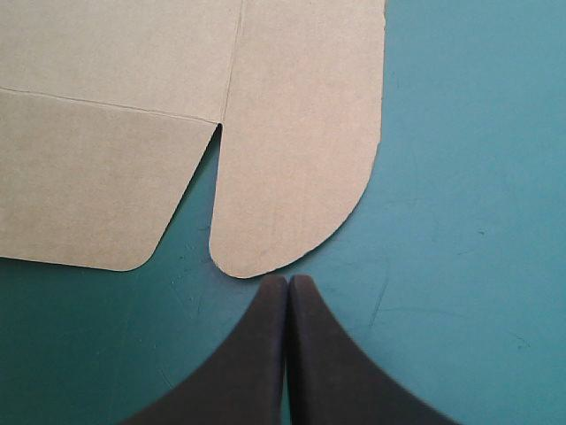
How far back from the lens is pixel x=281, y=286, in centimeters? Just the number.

11.0

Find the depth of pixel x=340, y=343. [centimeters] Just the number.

8.5

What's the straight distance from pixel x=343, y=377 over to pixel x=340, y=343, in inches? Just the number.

0.5

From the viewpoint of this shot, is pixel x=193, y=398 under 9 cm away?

Yes.

